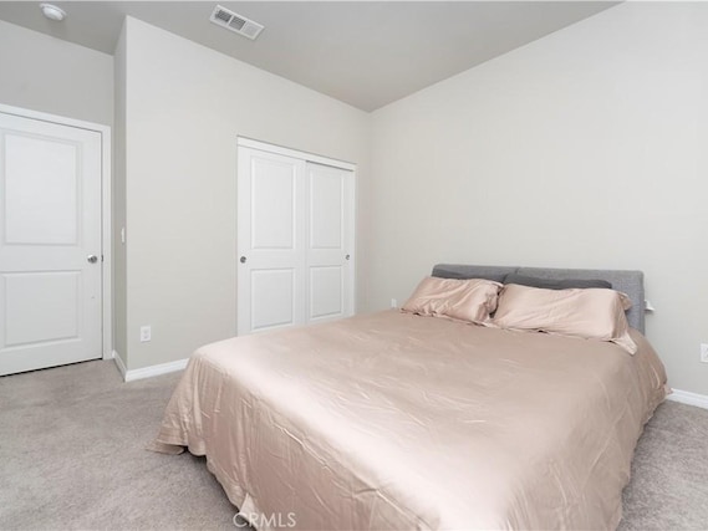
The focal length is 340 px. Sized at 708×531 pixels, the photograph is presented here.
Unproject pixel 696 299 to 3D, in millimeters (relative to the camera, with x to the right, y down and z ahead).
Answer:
(2102, 205, 2021)

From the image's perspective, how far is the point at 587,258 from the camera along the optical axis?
2421 millimetres

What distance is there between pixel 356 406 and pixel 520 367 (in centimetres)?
75

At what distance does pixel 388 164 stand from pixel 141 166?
93.7 inches

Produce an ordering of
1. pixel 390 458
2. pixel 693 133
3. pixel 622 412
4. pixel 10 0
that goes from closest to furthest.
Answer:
pixel 390 458 < pixel 622 412 < pixel 693 133 < pixel 10 0

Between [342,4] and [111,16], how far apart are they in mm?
1658

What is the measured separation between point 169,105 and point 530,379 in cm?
304

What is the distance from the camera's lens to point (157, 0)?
2372 millimetres

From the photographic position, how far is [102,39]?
9.21ft

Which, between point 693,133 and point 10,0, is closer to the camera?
point 693,133

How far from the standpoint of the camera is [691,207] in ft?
6.61

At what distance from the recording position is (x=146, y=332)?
2678 mm

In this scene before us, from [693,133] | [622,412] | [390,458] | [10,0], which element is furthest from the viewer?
[10,0]

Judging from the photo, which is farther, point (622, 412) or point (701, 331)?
point (701, 331)

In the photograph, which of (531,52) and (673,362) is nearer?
(673,362)

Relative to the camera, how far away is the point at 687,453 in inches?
61.4

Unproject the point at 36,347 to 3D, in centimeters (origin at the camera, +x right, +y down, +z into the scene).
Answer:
(-248, 64, 282)

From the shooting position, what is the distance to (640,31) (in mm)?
2176

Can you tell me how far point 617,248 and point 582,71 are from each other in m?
1.30

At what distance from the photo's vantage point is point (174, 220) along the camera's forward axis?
9.13 ft

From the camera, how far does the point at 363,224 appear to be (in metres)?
4.14

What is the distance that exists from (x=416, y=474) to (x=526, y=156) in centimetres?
271

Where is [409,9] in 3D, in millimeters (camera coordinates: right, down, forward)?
(391, -1773, 2368)
